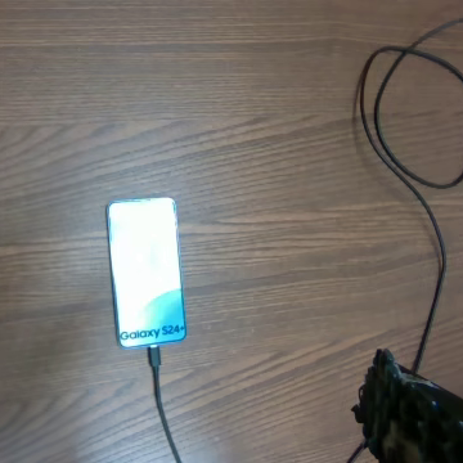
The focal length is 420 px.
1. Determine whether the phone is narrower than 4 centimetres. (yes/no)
no
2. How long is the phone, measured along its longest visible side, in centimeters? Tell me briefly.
End to end, the phone spans about 15.7 centimetres.
